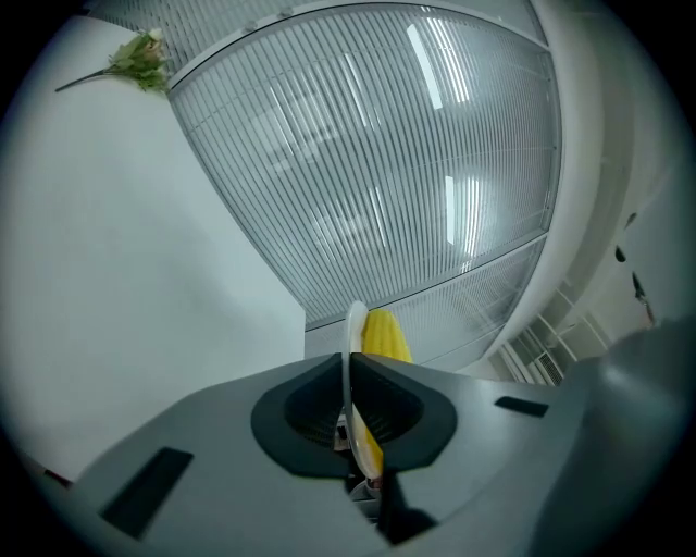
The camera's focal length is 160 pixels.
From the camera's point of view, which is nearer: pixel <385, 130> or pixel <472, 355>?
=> Pixel <385, 130>
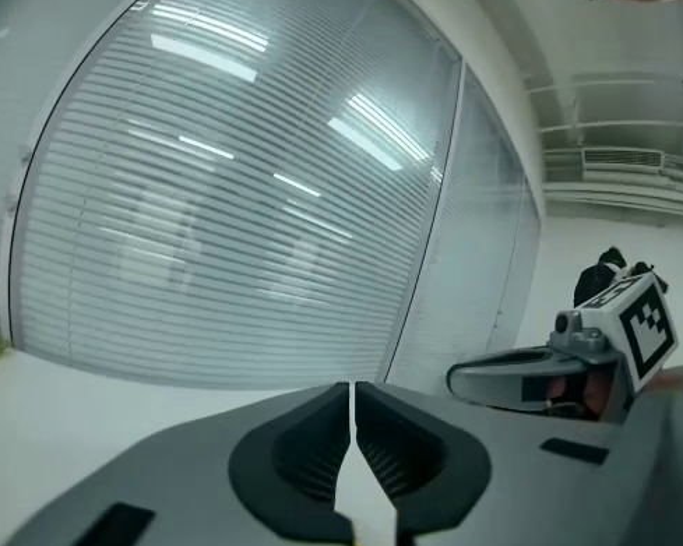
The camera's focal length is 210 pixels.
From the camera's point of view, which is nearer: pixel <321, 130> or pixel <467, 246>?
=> Pixel <321, 130>
